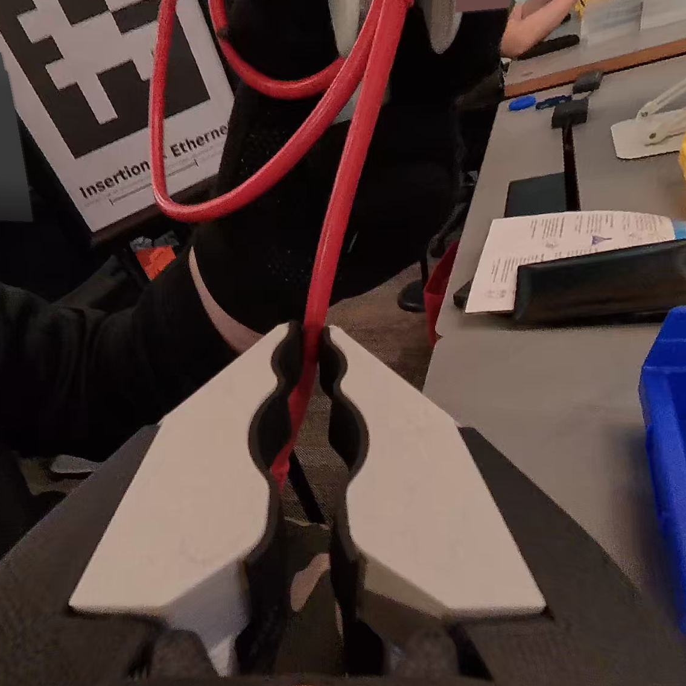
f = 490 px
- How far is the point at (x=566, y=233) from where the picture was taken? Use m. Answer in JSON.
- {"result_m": 0.678}
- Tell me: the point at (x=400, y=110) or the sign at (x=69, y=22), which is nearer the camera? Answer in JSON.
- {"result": "point at (x=400, y=110)"}
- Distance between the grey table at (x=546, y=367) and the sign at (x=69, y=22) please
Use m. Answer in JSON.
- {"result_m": 0.551}
